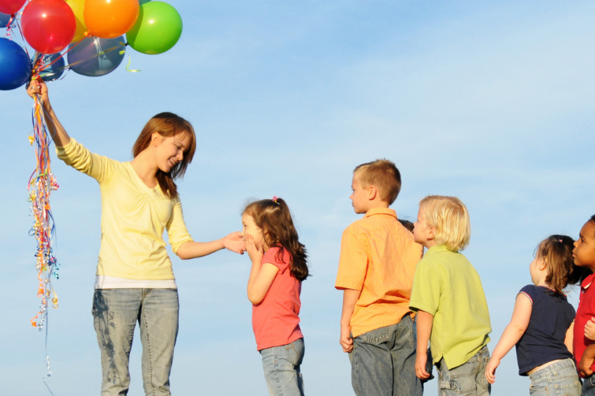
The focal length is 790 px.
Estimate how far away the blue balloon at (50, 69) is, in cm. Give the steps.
Endpoints: (52, 54), (52, 81)
Physical size ≈ 21.5 cm
Apparent size = 81 − 54 = 27 px
Depth = focal length × physical size ÷ apparent size = 790 × 21.5 ÷ 27 = 629.1 cm
